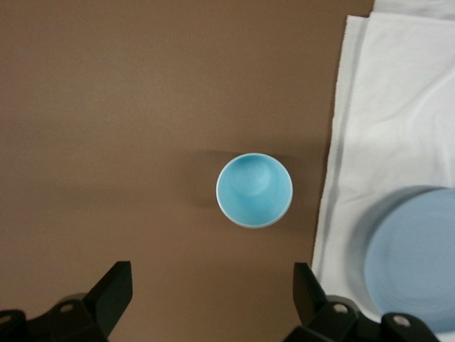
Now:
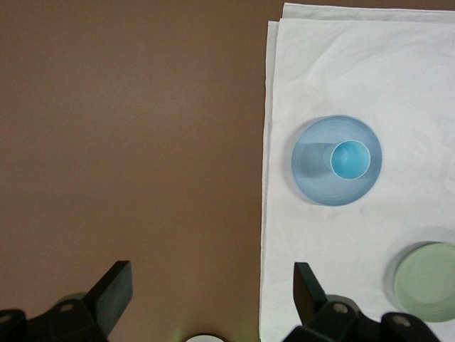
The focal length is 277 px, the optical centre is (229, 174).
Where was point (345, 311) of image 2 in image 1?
on the gripper
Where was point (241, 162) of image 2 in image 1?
[280, 252]
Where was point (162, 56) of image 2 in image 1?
[156, 64]
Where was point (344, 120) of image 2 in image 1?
out of view
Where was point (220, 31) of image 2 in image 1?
[261, 27]
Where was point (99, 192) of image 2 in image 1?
[38, 284]
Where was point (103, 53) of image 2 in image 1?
[50, 52]
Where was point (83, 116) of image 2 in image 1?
[12, 159]
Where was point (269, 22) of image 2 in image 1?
[350, 18]
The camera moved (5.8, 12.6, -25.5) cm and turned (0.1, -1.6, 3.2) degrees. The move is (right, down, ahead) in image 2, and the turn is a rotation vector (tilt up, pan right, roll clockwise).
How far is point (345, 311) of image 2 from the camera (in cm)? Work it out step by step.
In image 1: it moves with the camera, so can't triangulate
Estimated depth ≈ 10.2 cm
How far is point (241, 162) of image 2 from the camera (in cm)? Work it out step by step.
In image 1: (280, 252)
Lens distortion: small
Corrected for the turn = (280, 252) rotated by (-0.1, 1.6, -3.2) degrees = (292, 250)
Shift in y = 250 - 162 = 88 px
Pixels from centre = 250 - 174 = 76 px
Depth = (focal length · move down - pixels from centre · move ahead) / shift = (277 · 12.6 - 76 · (-25.5)) / 88 = (3490.2 - (-1938)) / 88 = 5428.2 / 88 = 61.7 cm
